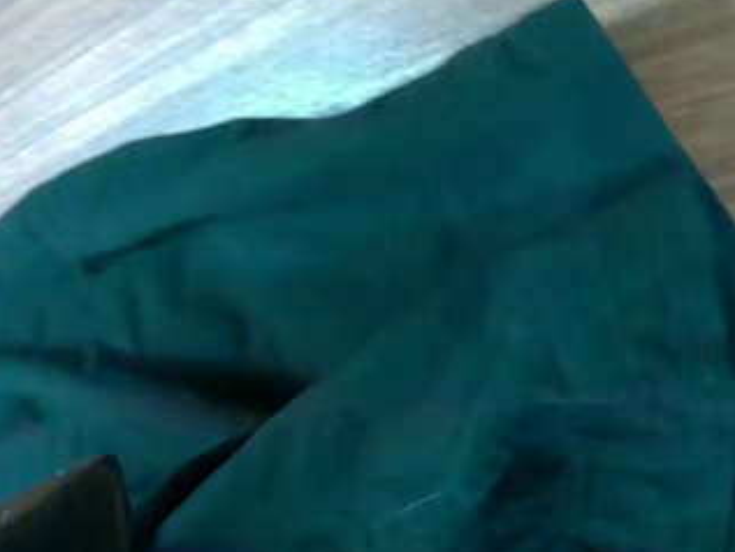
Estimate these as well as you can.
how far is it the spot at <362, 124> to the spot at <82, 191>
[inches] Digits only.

6

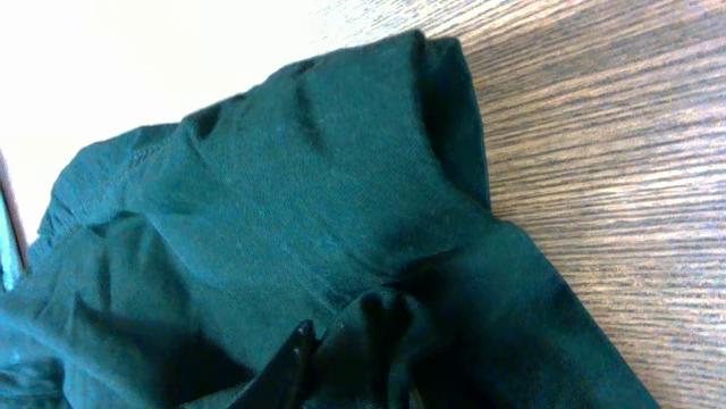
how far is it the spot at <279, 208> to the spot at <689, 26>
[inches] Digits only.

4

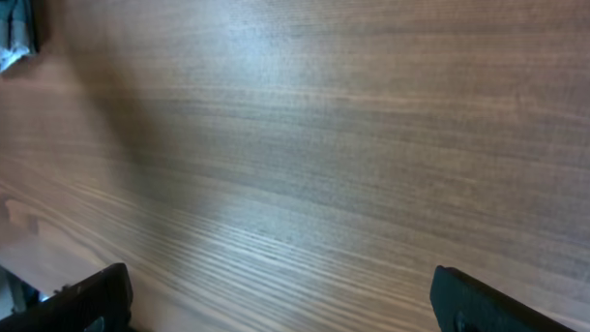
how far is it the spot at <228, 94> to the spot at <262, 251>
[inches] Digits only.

6

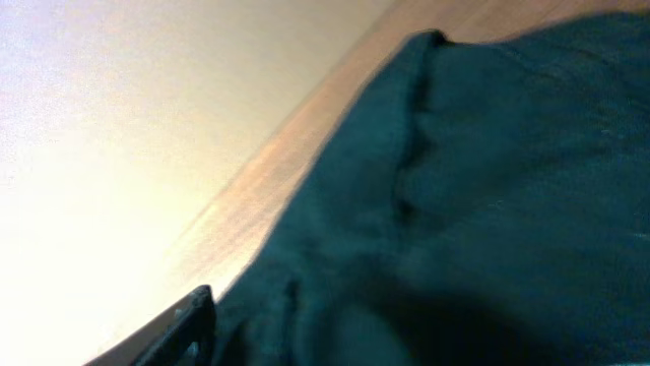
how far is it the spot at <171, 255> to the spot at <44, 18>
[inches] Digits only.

15

